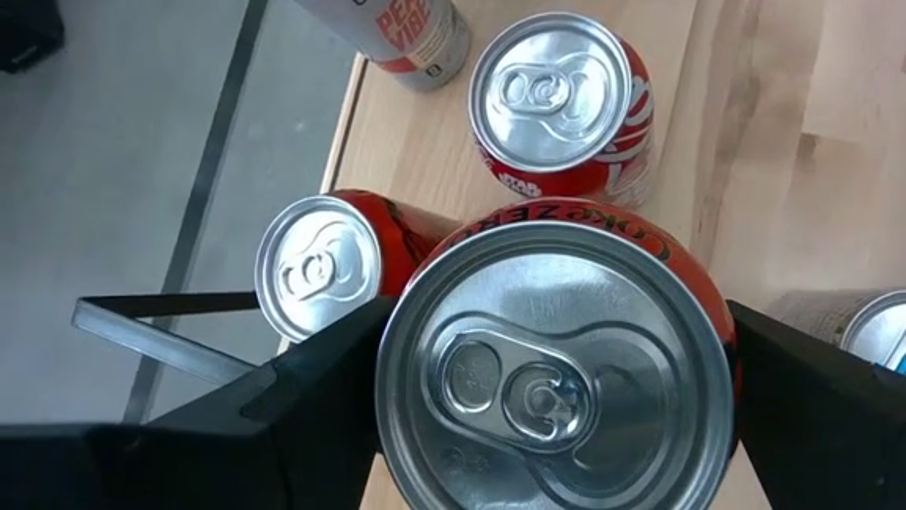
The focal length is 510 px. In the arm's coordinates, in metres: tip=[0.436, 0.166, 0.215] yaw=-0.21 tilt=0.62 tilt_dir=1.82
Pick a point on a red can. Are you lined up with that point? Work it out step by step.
Red can: pixel (348, 241)
Where the gripper would land if lowered straight down: (554, 320)
Gap right in the picture ≈ -0.084 m
Gap up in the picture ≈ 0.029 m
Picture right, in the arm's axes = (cos(yaw), sin(yaw)) = (cos(-0.21), sin(-0.21)) = (0.978, -0.208)
Picture up, in the arm's axes = (-sin(yaw), cos(yaw)) = (0.208, 0.978)
Move = gap right · picture right + gap up · picture up = -0.084 · (0.978, -0.208) + 0.029 · (0.208, 0.978) = (-0.076, 0.046) m
Target = tip + move = (0.436, 0.166) + (-0.076, 0.046) = (0.360, 0.212) m
Distance to move = √((-0.076)² + 0.046²) = 0.089 m
Lined up (within 0.02 m)? 0.089 ≥ 0.02, so no
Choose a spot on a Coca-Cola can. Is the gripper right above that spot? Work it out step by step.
Coca-Cola can: pixel (560, 98)
Where the gripper would land if lowered straight down: (554, 320)
Gap right in the picture ≈ -0.006 m
Gap up in the picture ≈ 0.070 m
Picture right, in the arm's axes = (cos(yaw), sin(yaw)) = (cos(-0.21), sin(-0.21)) = (0.978, -0.208)
Picture up, in the arm's axes = (-sin(yaw), cos(yaw)) = (0.208, 0.978)
Move = gap right · picture right + gap up · picture up = -0.006 · (0.978, -0.208) + 0.070 · (0.208, 0.978) = (0.009, 0.070) m
Target = tip + move = (0.436, 0.166) + (0.009, 0.070) = (0.445, 0.236) m
Distance to move = √(0.009² + 0.070²) = 0.071 m
Lined up (within 0.02 m)? 0.071 ≥ 0.02, so no
